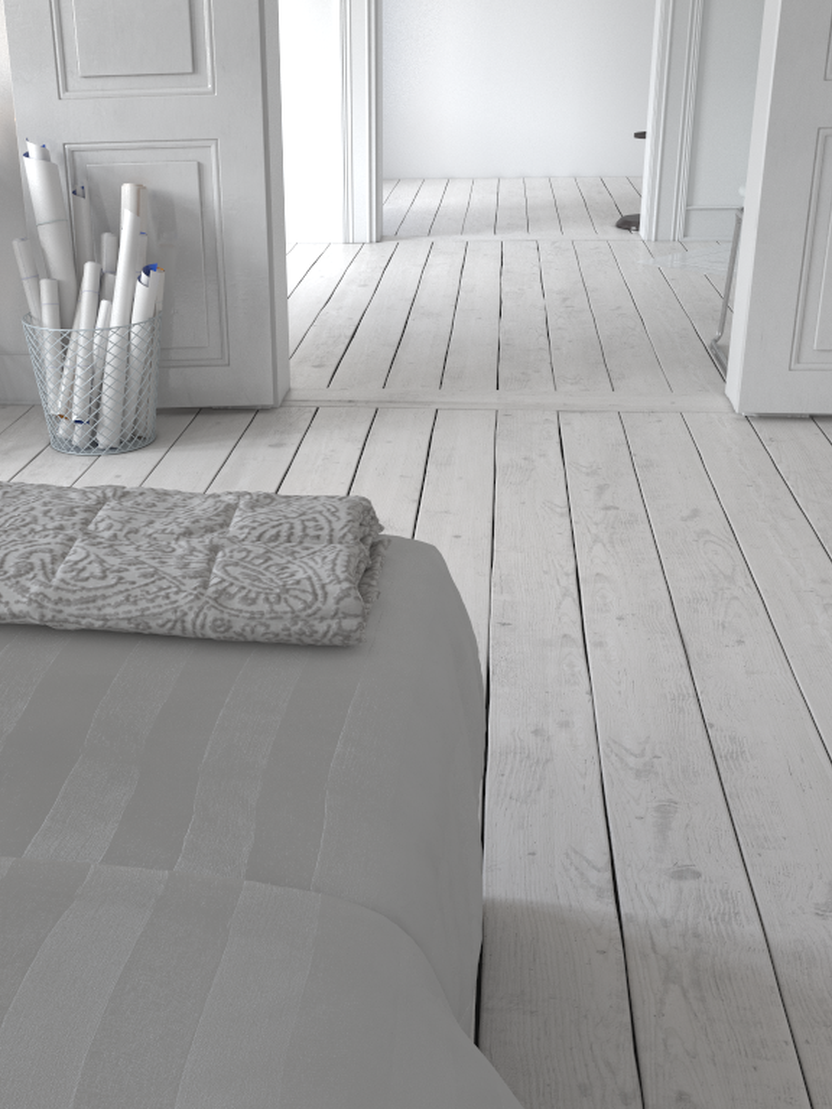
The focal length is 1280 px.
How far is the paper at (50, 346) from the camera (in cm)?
346.4
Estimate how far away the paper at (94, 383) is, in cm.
346.8
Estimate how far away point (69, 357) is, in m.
3.447
